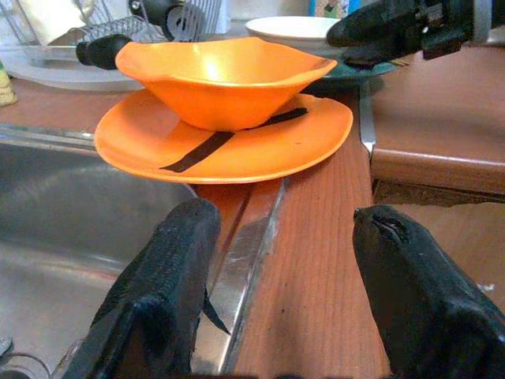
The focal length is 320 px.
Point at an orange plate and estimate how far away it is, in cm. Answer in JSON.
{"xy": [140, 137], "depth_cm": 26.6}
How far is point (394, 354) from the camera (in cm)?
7.5
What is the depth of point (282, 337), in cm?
14.5
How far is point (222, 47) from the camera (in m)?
0.345
